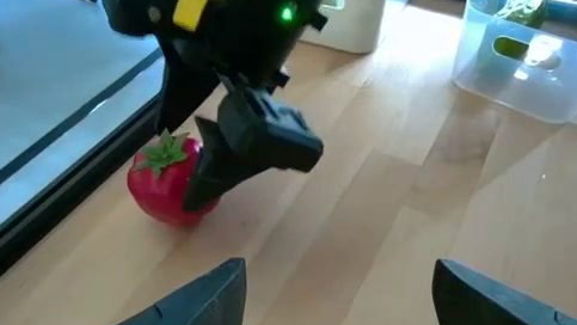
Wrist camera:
Is the red tomato @ (x=159, y=173) less than 10 centimetres from where the fingers end? Answer yes or no.
no
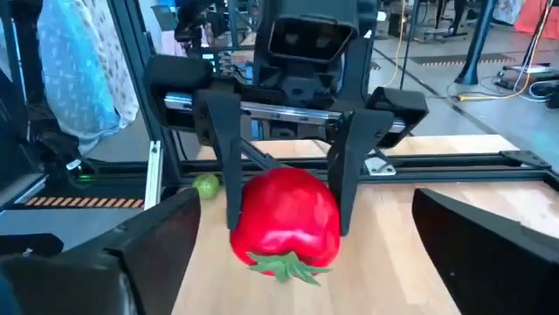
Is the green calyx @ (x=288, y=267) less than 6 centimetres from where the fingers end? Answer yes or no.
yes
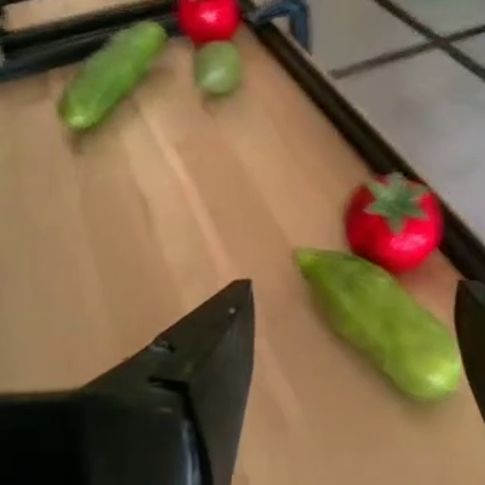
Is the green pod @ (x=376, y=316) less than 9 centimetres from where the fingers end? Answer yes or no.
no
